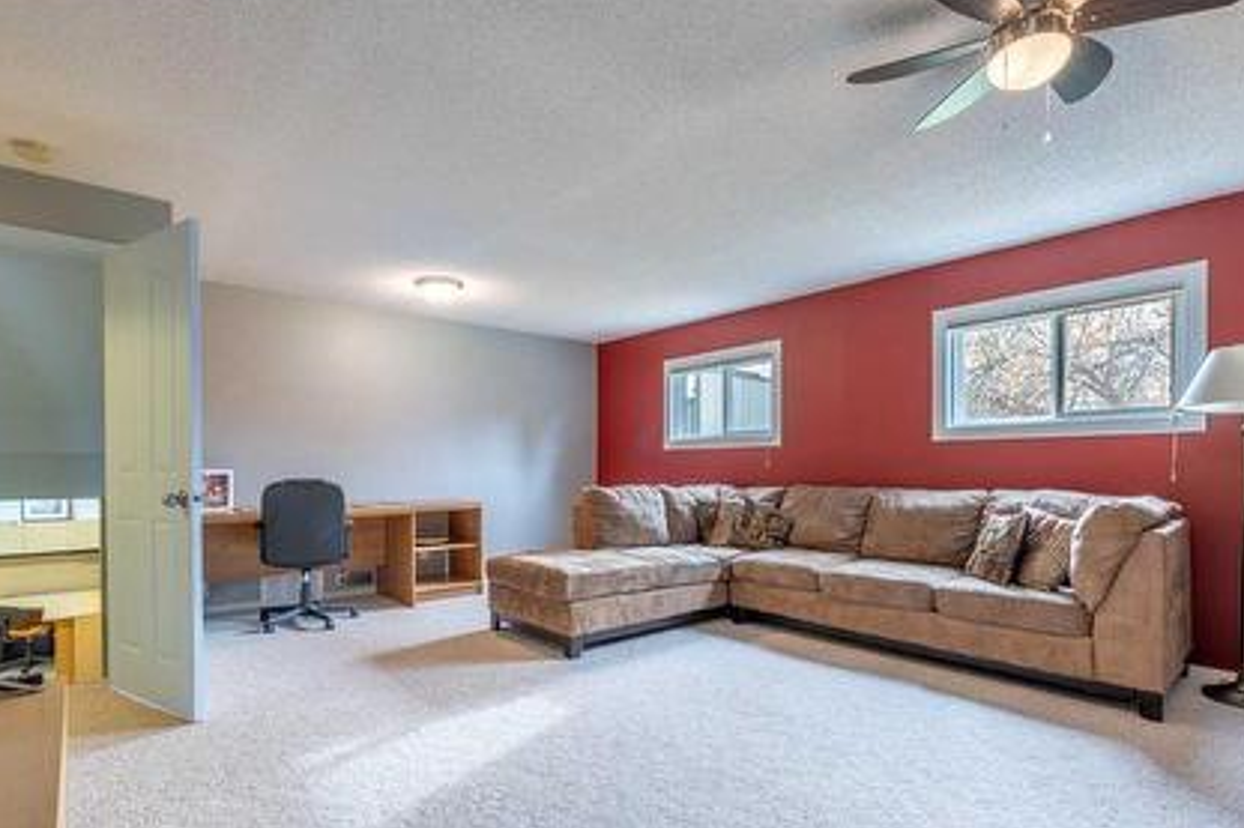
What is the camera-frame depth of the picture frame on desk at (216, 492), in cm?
455.5
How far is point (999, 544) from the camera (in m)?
3.252
